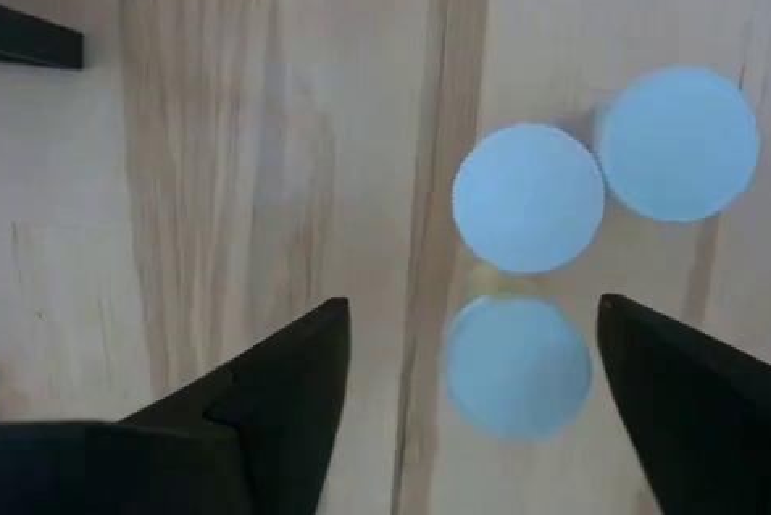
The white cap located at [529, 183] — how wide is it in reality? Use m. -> around 0.025 metres
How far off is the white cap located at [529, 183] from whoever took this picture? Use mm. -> around 90 millimetres
